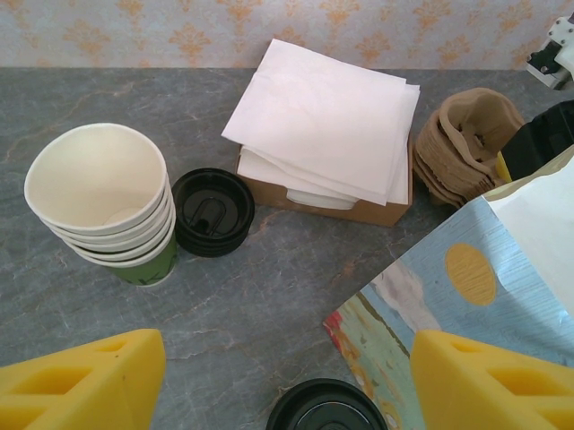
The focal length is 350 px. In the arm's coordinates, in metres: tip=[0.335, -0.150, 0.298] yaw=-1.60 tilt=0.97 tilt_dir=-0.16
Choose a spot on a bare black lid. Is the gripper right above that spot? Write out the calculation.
Bare black lid: at (213, 212)
Going straight down, the gripper lands at: (239, 392)
Offset right in the image: about -0.038 m
Offset up in the image: about 0.173 m
Image right, in the arm's axes = (cos(yaw), sin(yaw)) = (cos(-1.60), sin(-1.60)) = (-0.029, -1.000)
Image up, in the arm's axes = (-sin(yaw), cos(yaw)) = (1.000, -0.029)
Move = offset right * image right + offset up * image up = -0.038 * (-0.029, -1.000) + 0.173 * (1.000, -0.029) = (0.174, 0.033) m
New position = tip + move = (0.335, -0.150) + (0.174, 0.033) = (0.509, -0.117) m
Length of the move = sqrt(0.174^2 + 0.033^2) = 0.177 m
Lined up (within 0.02 m)? 0.177 >= 0.02, so no
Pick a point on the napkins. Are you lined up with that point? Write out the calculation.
Napkins: at (327, 116)
Going straight down, the gripper lands at: (239, 392)
Offset right in the image: about 0.091 m
Offset up in the image: about 0.309 m
Image right, in the arm's axes = (cos(yaw), sin(yaw)) = (cos(-1.60), sin(-1.60)) = (-0.029, -1.000)
Image up, in the arm's axes = (-sin(yaw), cos(yaw)) = (1.000, -0.029)
Move = offset right * image right + offset up * image up = 0.091 * (-0.029, -1.000) + 0.309 * (1.000, -0.029) = (0.306, -0.100) m
New position = tip + move = (0.335, -0.150) + (0.306, -0.100) = (0.641, -0.250) m
Length of the move = sqrt(0.306^2 + (-0.100)^2) = 0.322 m
Lined up (within 0.02 m)? 0.322 >= 0.02, so no
